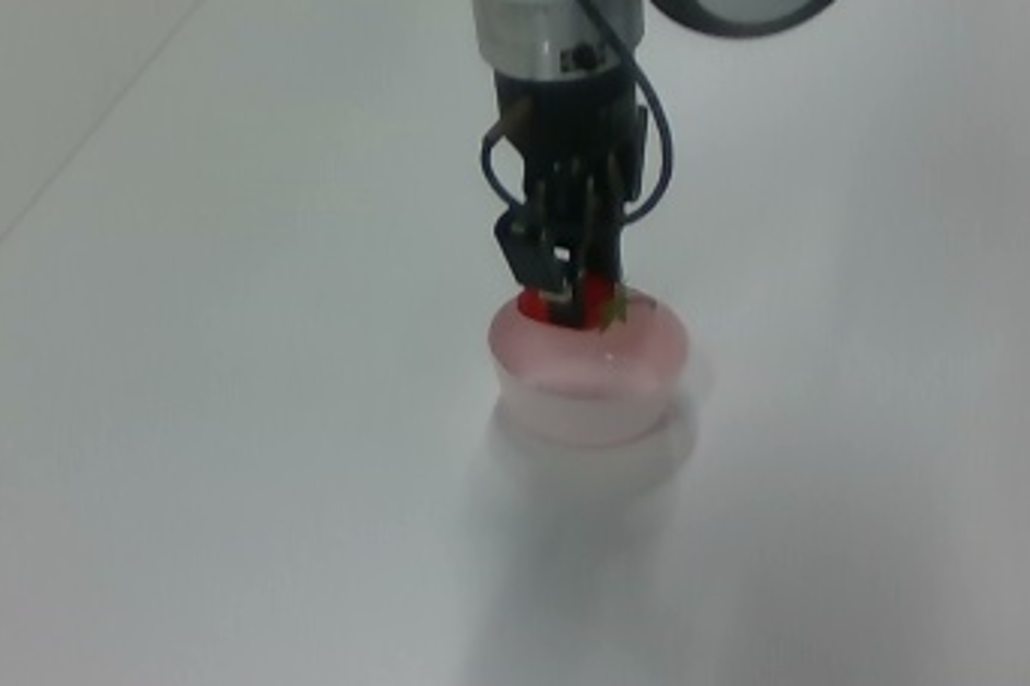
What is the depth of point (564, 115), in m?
0.951
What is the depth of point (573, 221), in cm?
101.0
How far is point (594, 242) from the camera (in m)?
1.070
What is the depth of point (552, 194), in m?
0.981
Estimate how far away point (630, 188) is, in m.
1.059
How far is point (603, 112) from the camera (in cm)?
95.4
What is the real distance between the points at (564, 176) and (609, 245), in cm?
9.6
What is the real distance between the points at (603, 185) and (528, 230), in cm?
7.9
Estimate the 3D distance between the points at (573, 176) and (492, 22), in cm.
11.0
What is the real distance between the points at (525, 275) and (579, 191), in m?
0.057
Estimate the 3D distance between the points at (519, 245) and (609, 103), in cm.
8.9
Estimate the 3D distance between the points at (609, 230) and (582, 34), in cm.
17.8
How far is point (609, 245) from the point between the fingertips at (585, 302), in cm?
3.7
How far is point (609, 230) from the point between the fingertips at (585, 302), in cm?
4.6
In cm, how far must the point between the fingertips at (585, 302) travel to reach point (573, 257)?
6.6
